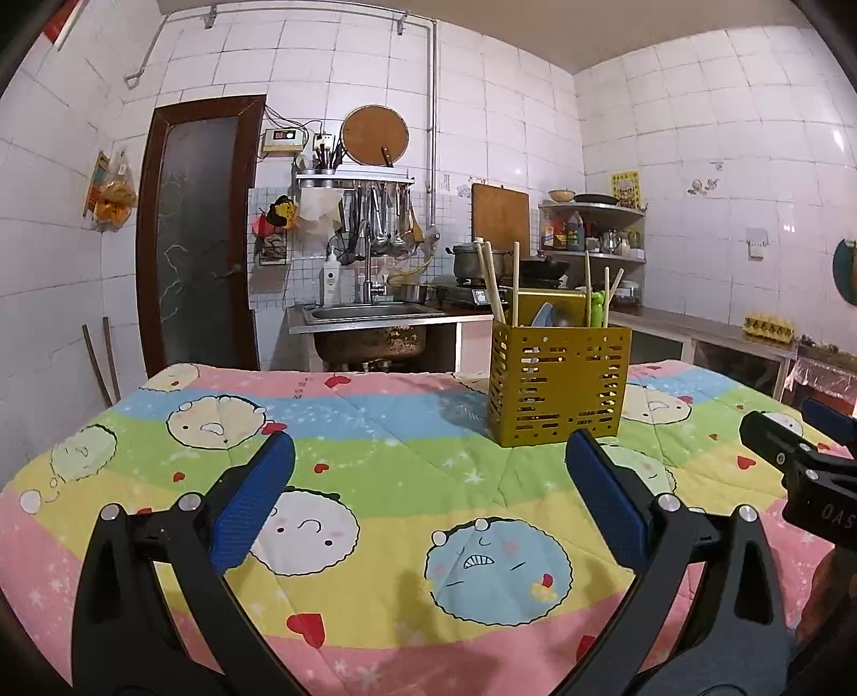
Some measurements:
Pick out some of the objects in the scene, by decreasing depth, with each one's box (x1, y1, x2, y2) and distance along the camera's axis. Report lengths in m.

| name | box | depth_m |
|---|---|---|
| metal corner shelf | [538, 201, 645, 229] | 1.859 |
| metal faucet | [360, 218, 386, 304] | 1.595 |
| white plastic bottle | [320, 253, 341, 306] | 1.509 |
| metal cooking pot | [446, 243, 508, 280] | 1.476 |
| round wooden cutting board | [341, 105, 409, 166] | 1.472 |
| metal kitchen sink | [303, 302, 444, 324] | 1.362 |
| brown framed glass door | [136, 96, 265, 376] | 1.184 |
| yellow perforated utensil basket | [488, 321, 631, 448] | 0.325 |

